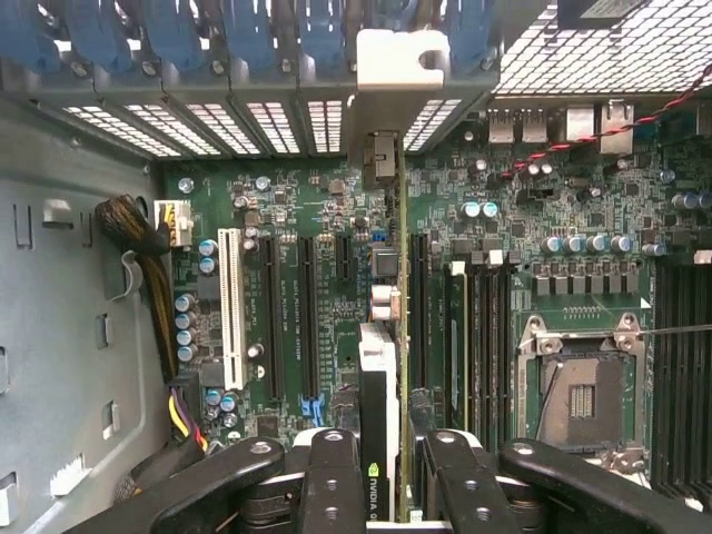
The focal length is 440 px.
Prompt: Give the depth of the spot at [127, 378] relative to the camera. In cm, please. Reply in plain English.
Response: Close to 20.5cm.

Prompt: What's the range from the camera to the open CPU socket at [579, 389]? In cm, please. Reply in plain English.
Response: I'd say 25.4cm.

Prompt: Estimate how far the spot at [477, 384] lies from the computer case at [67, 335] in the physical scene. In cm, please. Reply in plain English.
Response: Straight line: 20.3cm.

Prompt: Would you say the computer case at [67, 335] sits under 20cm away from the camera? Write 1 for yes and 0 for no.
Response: 1

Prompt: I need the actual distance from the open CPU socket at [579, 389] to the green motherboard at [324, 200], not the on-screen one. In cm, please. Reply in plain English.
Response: Estimated: 18.4cm.

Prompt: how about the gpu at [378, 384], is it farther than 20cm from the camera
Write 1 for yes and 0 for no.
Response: 0

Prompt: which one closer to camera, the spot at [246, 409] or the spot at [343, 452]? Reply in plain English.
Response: The spot at [343, 452] sits closer.

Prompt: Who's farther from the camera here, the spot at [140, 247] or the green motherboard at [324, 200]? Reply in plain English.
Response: The green motherboard at [324, 200], I'd say.

